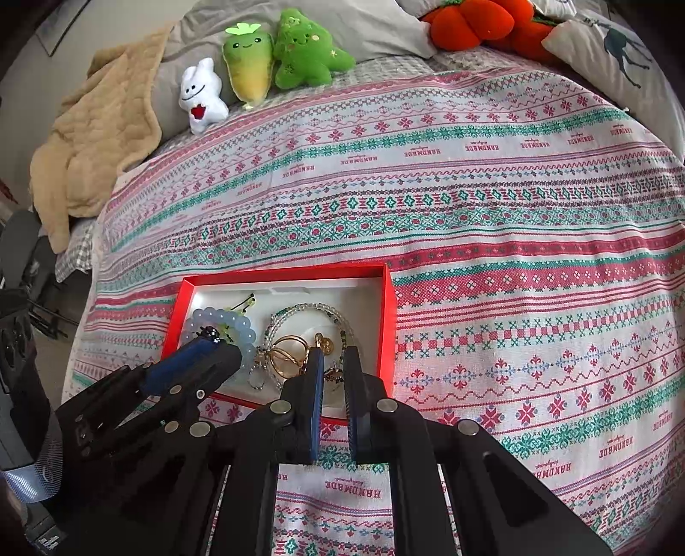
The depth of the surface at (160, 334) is 238 millimetres.
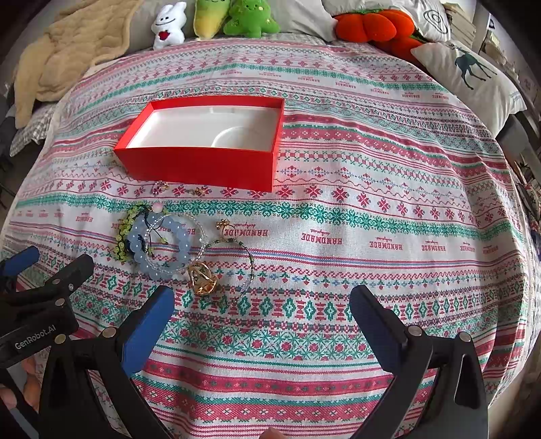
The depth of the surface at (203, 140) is 189 millimetres.
